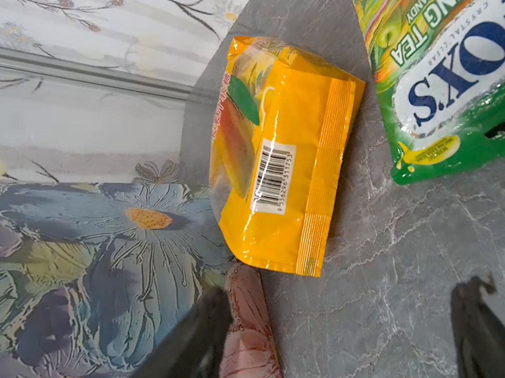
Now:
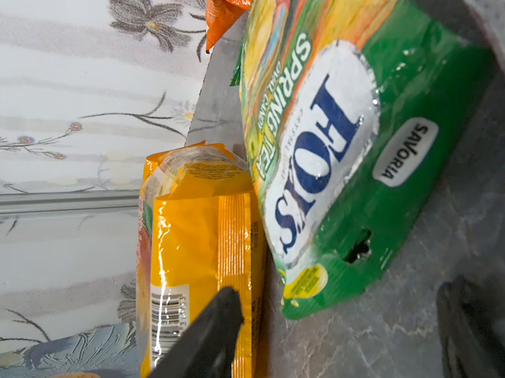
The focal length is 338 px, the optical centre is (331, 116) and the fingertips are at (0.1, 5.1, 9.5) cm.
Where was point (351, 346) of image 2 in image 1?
[454, 207]
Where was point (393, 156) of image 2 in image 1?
out of view
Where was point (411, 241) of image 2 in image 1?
out of view
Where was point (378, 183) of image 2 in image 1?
out of view
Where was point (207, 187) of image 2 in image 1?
[315, 69]
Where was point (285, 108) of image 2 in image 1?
[461, 1]
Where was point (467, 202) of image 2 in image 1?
out of view
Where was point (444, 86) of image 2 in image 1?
out of view
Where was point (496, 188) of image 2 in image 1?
out of view
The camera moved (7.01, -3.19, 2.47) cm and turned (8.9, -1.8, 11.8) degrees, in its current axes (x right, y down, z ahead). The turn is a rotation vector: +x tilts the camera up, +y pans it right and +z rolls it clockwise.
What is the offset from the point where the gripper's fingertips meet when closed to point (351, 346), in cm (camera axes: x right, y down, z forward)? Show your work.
In image 1: (454, 207)
Lens distortion: small
Corrected for the turn = (454, 207) rotated by (-8.9, 1.8, -11.8) degrees = (495, 237)
Shift in x = 495 − 351 = 144 px
Pixels from centre = 495 − 331 = 164 px
Depth = (focal length × move right − pixels from centre × move ahead) / shift = (338 × 7.01 − 164 × 2.47) / 144 = (2369.38 − 405.08) / 144 = 1964.3 / 144 = 13.6 cm
Right of the camera ≈ 0.8 cm
Down from the camera ≈ 8.7 cm
Offset = (right, down, depth) − fingertips = (0.8, 8.7, 13.6) − (0.1, 5.1, 9.5) = (0.7, 3.6, 4.1) cm
Would closing now pinch that exact spot? no
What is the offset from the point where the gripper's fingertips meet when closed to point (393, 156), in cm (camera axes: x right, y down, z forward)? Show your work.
In image 1: out of view, so can't triangulate
Depth ≈ 9.1 cm
Right of the camera = (x − centre x) × depth / focal length = (393 − 331) × 9.1 / 338 = 1.7 cm
Down from the camera = (y − centre y) × depth / focal length = (156 − 116) × 9.1 / 338 = 1.1 cm
Offset = (right, down, depth) − fingertips = (1.7, 1.1, 9.1) − (0.1, 5.1, 9.5) = (1.6, -4.0, -0.4) cm
Would closing now pinch that exact spot? no
